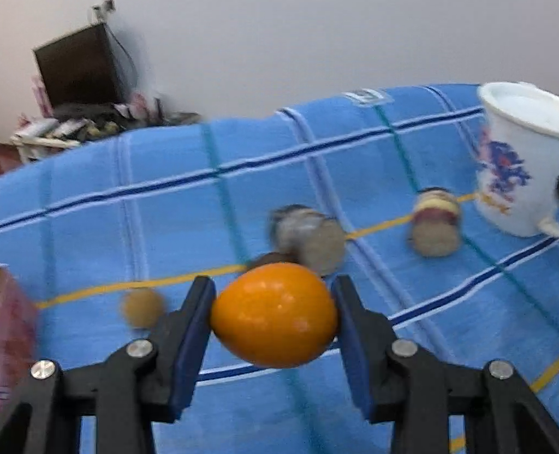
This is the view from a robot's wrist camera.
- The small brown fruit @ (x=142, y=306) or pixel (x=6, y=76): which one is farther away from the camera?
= pixel (x=6, y=76)
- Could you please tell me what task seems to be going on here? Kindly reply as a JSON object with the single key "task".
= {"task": "holding a rounded orange object in a gripper above a cloth-covered surface"}
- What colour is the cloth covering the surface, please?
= Mainly blue
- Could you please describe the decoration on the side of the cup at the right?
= It has a floral-looking design in purple-blue with some orange touches.
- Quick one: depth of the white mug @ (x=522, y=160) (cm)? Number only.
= 17.9
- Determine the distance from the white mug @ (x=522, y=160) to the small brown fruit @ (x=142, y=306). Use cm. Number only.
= 26.3
